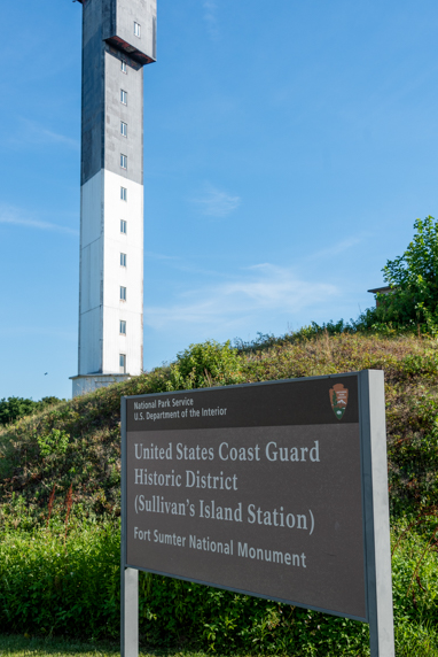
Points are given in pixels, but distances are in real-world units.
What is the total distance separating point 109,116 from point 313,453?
3247 cm

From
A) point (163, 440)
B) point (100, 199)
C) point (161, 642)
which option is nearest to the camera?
point (163, 440)

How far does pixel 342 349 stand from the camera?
40.2ft

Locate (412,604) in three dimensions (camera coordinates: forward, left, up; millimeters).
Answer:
(5066, -1531, -2184)

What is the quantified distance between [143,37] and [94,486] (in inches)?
1205

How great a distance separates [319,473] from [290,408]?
36cm

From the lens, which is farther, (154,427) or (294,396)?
(154,427)

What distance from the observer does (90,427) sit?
1271cm

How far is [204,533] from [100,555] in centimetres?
264

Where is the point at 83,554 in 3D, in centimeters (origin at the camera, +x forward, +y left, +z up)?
(605, 127, -211)

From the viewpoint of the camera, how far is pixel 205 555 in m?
3.65

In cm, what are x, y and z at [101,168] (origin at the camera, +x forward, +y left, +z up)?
(3230, 587, 800)

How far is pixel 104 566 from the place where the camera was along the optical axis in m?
5.80

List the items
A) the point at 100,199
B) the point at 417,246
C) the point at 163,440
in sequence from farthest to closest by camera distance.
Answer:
the point at 100,199 > the point at 417,246 > the point at 163,440

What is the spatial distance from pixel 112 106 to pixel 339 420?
3291 cm

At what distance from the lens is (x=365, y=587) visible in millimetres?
2743

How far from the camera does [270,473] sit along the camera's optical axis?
3.27m

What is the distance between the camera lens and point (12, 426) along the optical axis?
15.7 m

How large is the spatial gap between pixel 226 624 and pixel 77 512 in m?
4.95

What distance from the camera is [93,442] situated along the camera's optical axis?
11.8 m

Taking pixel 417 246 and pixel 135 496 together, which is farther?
pixel 417 246

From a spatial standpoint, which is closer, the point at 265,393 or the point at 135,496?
the point at 265,393

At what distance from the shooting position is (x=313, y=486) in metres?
3.02
